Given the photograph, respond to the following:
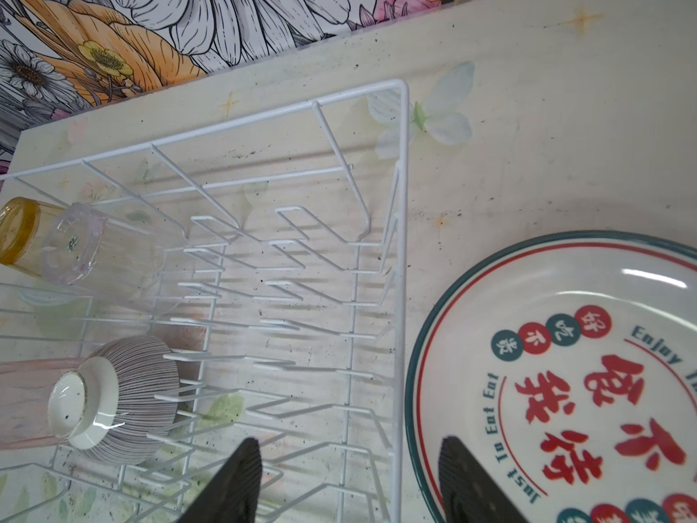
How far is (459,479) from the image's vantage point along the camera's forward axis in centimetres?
7.2

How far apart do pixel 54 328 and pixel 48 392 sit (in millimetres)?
181

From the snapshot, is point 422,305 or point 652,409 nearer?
point 652,409

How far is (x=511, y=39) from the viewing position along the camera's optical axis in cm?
28.6

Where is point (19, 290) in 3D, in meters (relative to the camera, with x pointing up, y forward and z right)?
(-0.042, 0.469, -0.506)

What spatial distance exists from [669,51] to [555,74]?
0.235 feet

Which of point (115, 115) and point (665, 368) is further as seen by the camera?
point (115, 115)

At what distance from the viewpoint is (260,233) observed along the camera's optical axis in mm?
329

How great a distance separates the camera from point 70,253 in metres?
0.247

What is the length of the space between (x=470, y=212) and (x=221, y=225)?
0.266 meters

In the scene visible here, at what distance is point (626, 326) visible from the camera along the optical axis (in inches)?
6.84

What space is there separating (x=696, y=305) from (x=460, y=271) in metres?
0.128

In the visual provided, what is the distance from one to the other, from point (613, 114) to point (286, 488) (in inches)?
14.94

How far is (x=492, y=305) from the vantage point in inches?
7.76

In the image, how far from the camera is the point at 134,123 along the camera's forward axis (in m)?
0.472

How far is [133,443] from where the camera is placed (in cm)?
24.8

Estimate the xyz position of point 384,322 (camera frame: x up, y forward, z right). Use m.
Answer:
(-0.050, 0.255, 0.031)

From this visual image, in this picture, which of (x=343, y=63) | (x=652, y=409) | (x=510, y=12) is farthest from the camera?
(x=343, y=63)

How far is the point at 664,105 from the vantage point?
22.8 centimetres

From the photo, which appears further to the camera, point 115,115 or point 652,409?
point 115,115

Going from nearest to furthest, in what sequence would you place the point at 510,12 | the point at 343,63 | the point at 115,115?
1. the point at 510,12
2. the point at 343,63
3. the point at 115,115

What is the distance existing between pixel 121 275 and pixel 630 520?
1.212 feet
